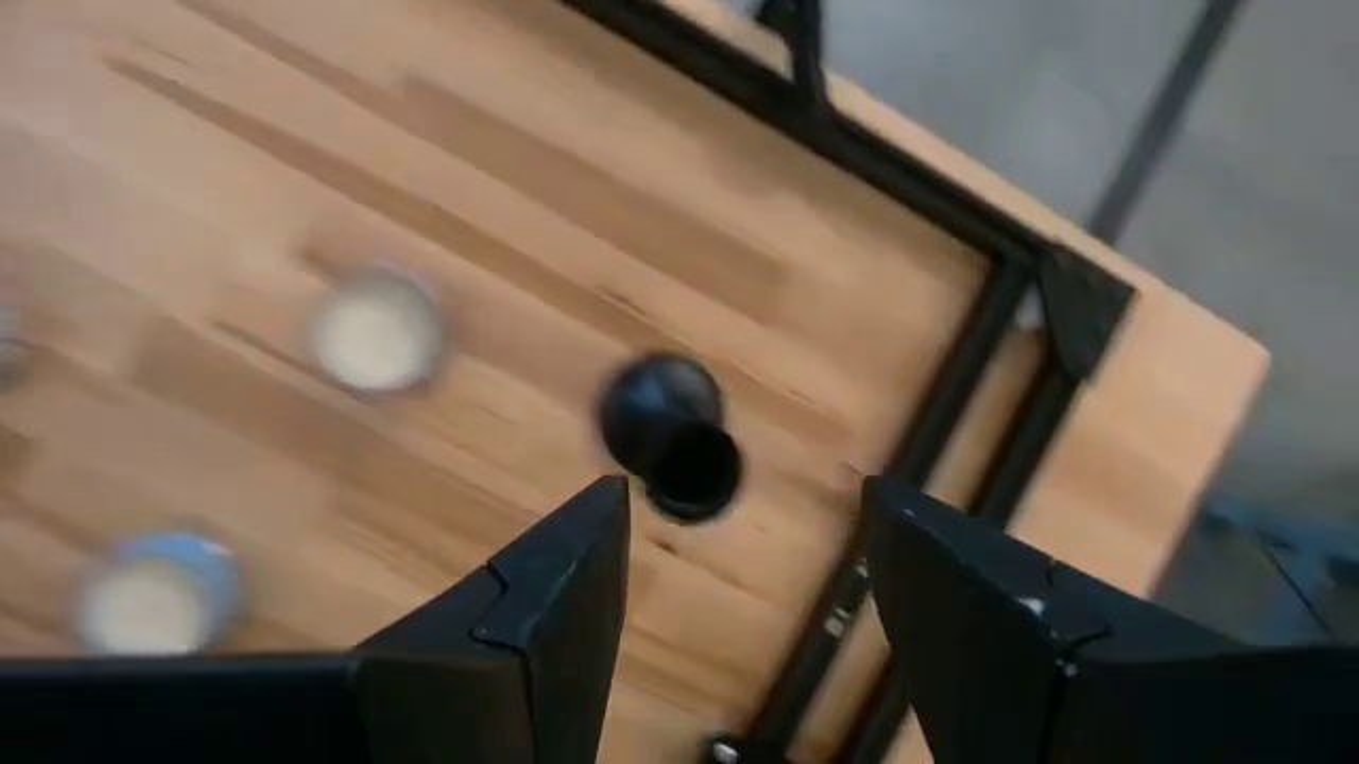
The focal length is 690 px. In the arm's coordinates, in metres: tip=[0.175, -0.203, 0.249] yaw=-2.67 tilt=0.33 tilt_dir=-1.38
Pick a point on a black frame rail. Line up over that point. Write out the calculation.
Black frame rail: pixel (933, 404)
Spot straight below the gripper: (667, 397)
Gap right in the picture ≈ 0.152 m
Gap up in the picture ≈ -0.006 m
Picture right, in the arm's axes = (cos(yaw), sin(yaw)) = (cos(-2.67), sin(-2.67)) = (-0.891, -0.454)
Picture up, in the arm's axes = (-sin(yaw), cos(yaw)) = (0.454, -0.891)
Move = gap right * picture right + gap up * picture up = 0.152 * (-0.891, -0.454) + (-0.006) * (0.454, -0.891) = (-0.138, -0.064) m
Target = tip + move = (0.175, -0.203) + (-0.138, -0.064) = (0.037, -0.267) m
Distance to move = sqrt((-0.138)^2 + (-0.064)^2) = 0.152 m
Lined up before the move (within 0.02 m)? 0.152 >= 0.02, so no
